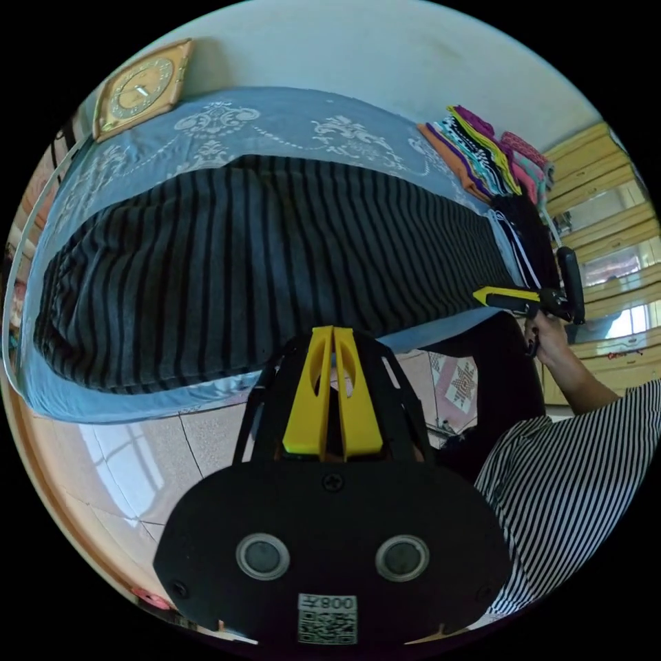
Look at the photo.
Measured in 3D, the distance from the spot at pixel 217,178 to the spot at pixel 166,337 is 10.5 inches.
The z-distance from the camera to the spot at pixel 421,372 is 43.6 inches.
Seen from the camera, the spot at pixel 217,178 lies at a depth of 8.8 inches.
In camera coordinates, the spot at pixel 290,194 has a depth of 11.4 inches.
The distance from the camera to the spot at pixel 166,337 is 7.6 inches.
